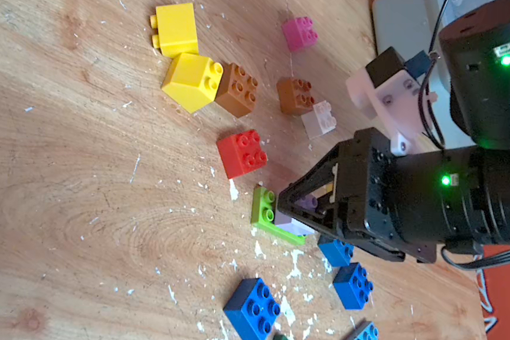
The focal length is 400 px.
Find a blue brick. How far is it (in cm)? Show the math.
Location: (253, 308)
Endpoints: (232, 324), (273, 298)
Size in pixels = √((273 − 232)² + (324 − 298)²) = 49 px
Actual size ≈ 4.0 cm
Depth = focal length × actual size / size in pixels = 400 × 4.0 / 49 = 32.7 cm
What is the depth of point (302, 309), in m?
0.36
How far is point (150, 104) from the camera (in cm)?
29.6
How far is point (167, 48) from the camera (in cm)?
30.6
